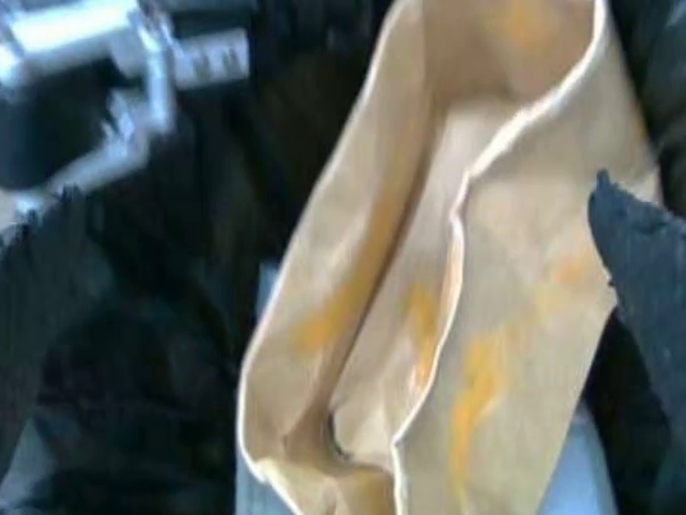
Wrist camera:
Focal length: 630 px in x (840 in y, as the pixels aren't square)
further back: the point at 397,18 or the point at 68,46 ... the point at 397,18
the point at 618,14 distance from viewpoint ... 20.3 cm
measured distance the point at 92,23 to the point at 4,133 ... 3.7 cm
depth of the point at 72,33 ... 18.1 cm
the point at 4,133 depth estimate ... 17.5 cm
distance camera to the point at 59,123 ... 18.3 cm
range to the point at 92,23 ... 18.5 cm
